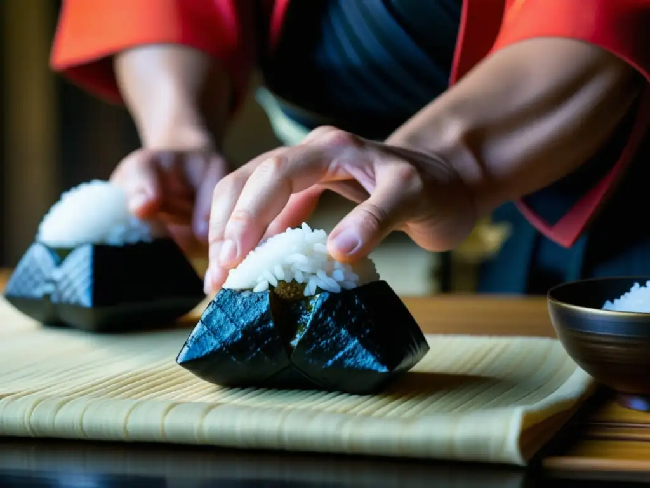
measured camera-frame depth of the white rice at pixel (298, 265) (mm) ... 595
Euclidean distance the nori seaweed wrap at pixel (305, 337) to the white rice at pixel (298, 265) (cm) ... 4
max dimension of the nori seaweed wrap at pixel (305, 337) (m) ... 0.11
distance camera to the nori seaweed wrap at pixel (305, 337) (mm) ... 588
